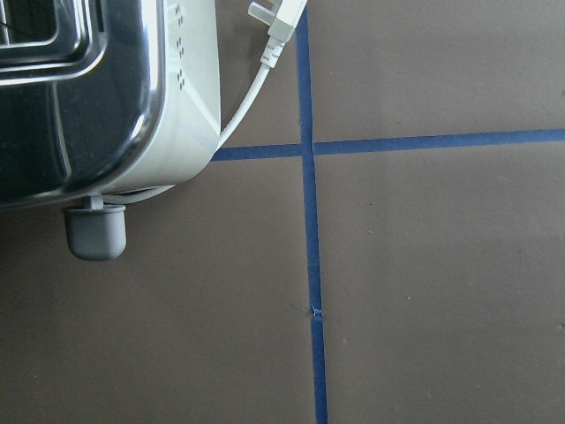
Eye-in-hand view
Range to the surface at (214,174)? about 32.6 cm
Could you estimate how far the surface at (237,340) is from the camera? about 33.9 cm
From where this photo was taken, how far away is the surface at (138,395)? about 34.2 cm
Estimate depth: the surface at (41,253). about 32.9 cm
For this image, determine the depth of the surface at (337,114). about 32.3 cm
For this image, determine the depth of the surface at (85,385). about 34.1 cm
